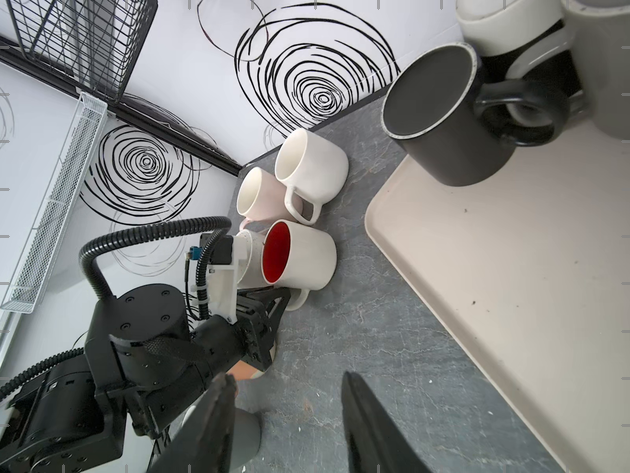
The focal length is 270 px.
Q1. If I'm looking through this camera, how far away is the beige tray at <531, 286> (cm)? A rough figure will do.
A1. around 22 cm

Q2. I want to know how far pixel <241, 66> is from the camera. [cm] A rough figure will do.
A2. around 49 cm

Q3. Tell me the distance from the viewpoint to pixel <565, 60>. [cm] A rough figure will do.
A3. around 19 cm

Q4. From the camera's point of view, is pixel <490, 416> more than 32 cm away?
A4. no

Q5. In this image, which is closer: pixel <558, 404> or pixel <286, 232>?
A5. pixel <558, 404>

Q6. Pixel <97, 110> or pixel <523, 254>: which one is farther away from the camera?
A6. pixel <97, 110>

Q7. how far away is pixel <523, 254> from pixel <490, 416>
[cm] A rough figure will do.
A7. around 12 cm

